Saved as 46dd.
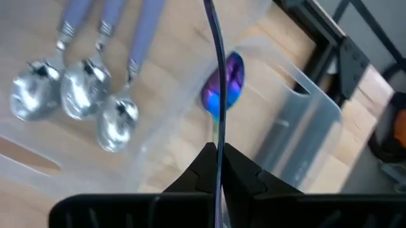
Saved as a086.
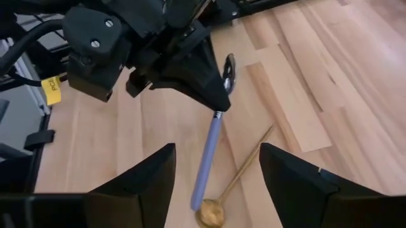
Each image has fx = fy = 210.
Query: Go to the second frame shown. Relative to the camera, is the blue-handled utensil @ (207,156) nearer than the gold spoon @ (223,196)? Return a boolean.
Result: True
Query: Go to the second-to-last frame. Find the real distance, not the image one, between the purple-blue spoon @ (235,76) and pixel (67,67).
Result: 5.8 in.
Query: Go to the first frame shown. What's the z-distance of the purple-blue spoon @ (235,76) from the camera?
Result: 7.9 in.
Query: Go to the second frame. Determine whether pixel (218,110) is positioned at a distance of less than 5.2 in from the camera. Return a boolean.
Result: False
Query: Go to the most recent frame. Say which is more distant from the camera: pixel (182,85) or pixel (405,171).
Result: Pixel (405,171).
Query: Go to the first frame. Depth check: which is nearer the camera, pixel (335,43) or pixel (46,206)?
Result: Pixel (46,206).
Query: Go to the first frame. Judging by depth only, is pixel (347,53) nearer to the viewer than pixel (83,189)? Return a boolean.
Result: False
